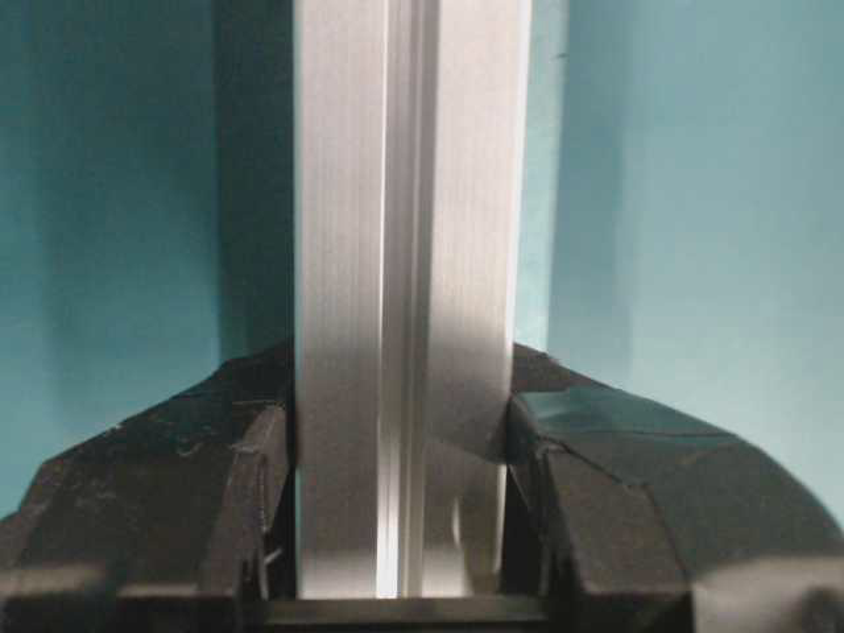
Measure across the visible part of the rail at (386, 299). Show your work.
Real span ≈ 2.8 cm
Edge pixels: (297, 299), (513, 299)
Span in pixels = 513 - 297 = 216 px
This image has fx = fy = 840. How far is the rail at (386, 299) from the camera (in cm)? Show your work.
Depth = focal length · real span / span in pixels = 840 · 2.8 / 216 = 10.9 cm
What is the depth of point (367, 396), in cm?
11.2
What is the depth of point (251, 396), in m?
0.108
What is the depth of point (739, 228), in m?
0.152
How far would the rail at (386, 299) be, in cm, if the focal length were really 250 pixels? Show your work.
Depth = focal length · real span / span in pixels = 250 · 2.8 / 216 = 3.2 cm
